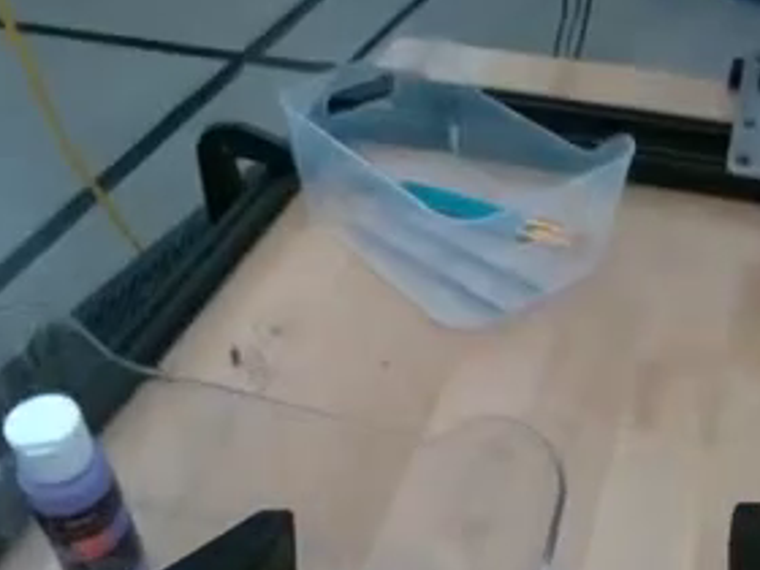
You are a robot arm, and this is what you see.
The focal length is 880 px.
What's the range from the camera to the purple paint bottle? Use a full sentence.
Judging by eye, the purple paint bottle is 13in from the camera.
How wide is the white cap @ (47, 435), so I know how far to open the claw? Use a full sentence.
The physical width of the white cap @ (47, 435) comes out to 1in.
So how far away from us is the white cap @ (47, 435) in this picture? Use a full sentence.
The image puts the white cap @ (47, 435) at a depth of 12in.
